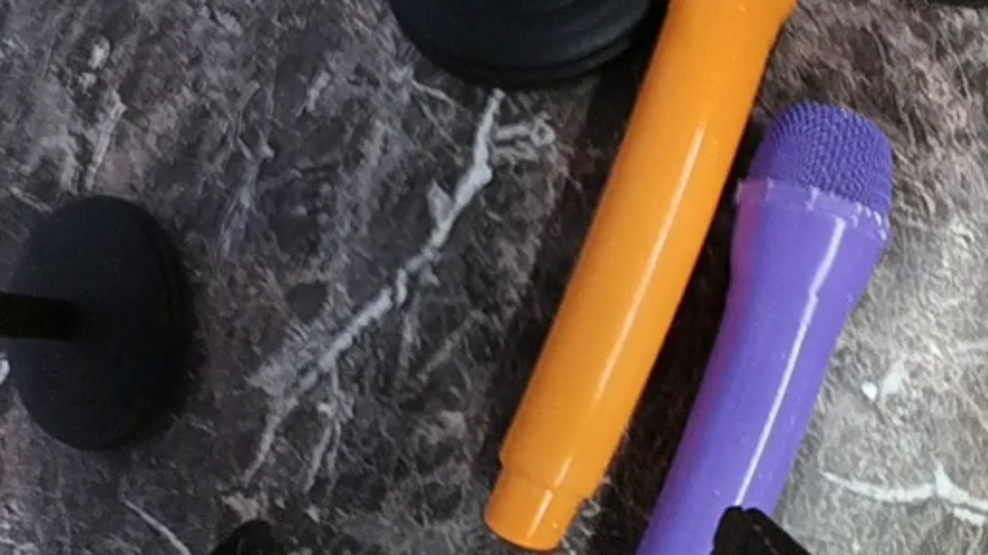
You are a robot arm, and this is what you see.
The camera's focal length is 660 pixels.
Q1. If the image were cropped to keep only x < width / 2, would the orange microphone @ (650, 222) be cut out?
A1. yes

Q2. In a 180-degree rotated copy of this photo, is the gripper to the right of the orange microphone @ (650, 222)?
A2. yes

